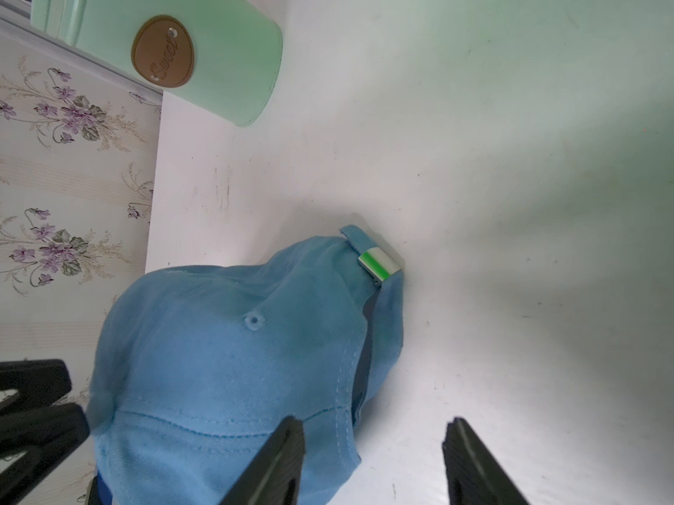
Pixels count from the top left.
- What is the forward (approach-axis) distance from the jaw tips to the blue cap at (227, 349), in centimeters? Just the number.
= 2.8
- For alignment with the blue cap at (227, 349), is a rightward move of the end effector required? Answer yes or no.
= no
